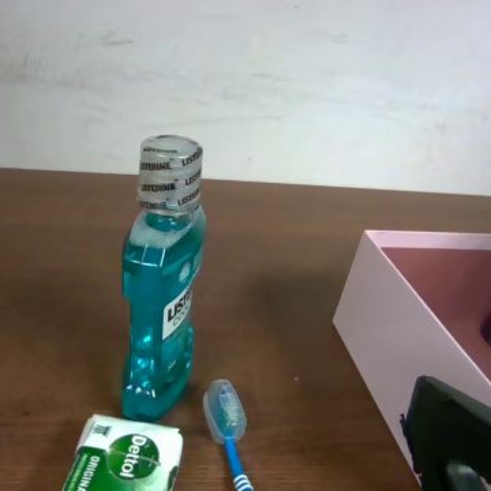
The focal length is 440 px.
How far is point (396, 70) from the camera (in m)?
0.57
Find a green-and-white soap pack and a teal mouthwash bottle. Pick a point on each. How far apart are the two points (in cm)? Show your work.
Green-and-white soap pack: at (128, 452), depth ≈ 23.0 cm
Teal mouthwash bottle: at (167, 232), depth ≈ 22.4 cm
Offset in the image plane ≈ 11.6 cm
Depth offset = 23.0 − 22.4 = 0.6 cm
Distance = √(offset in the image plane² + depth offset²) = √(11.6² + 0.6²) = 11.6 cm
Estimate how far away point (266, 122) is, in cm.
59.7
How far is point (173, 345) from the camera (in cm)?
26.2
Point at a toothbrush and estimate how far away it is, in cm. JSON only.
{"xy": [221, 404], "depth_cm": 27.7}
